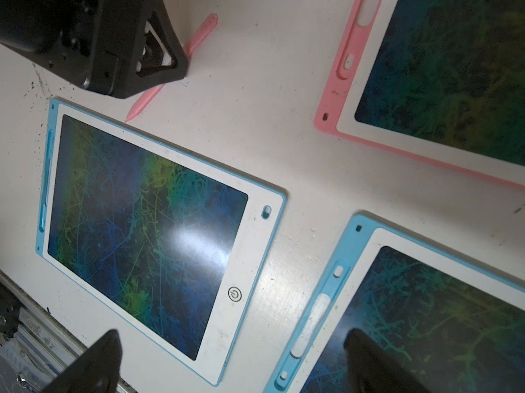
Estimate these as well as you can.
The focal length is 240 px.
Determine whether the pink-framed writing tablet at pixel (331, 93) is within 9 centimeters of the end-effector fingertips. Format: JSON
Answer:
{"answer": false}
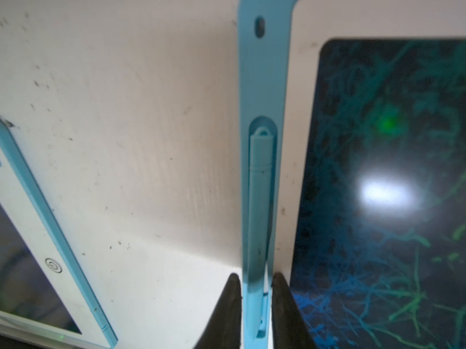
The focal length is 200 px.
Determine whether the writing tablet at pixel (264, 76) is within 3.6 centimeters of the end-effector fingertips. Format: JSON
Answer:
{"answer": false}
